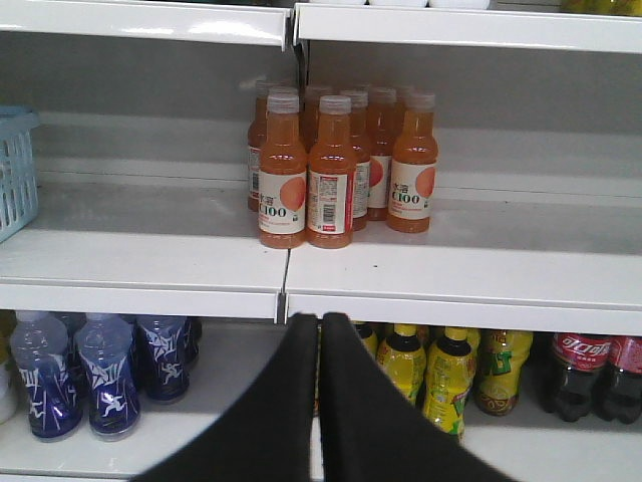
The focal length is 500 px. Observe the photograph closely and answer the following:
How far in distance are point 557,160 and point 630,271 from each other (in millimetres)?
268

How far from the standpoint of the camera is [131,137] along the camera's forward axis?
84.9cm

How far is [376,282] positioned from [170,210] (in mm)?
363

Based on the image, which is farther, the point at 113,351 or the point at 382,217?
the point at 382,217

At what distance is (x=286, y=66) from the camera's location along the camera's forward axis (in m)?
0.80

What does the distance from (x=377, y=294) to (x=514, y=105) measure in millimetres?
451

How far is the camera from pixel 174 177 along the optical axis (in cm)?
87.0

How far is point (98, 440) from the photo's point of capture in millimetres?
732

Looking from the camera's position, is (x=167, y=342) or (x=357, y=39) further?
(x=167, y=342)

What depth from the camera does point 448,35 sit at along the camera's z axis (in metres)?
0.45

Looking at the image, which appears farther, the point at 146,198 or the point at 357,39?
the point at 146,198

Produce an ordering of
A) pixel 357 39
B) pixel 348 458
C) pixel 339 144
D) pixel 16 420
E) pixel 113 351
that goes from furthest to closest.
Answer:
pixel 16 420, pixel 113 351, pixel 339 144, pixel 357 39, pixel 348 458

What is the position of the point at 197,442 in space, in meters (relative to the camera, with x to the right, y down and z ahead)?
(-0.016, 0.029, 0.067)

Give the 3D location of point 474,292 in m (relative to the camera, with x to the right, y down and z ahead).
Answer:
(0.183, 0.077, 0.582)

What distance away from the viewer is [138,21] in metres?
0.45

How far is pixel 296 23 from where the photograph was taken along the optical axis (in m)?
0.45

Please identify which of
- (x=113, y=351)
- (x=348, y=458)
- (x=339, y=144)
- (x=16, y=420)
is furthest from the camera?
(x=16, y=420)

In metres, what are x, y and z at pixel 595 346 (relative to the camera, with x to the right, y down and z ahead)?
(0.411, 0.178, 0.742)

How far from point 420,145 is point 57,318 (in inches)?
22.02

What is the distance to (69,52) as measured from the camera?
2.619 ft

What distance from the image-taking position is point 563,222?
79.3cm

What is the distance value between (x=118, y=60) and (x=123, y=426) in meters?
0.56

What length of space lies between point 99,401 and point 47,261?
0.23 m
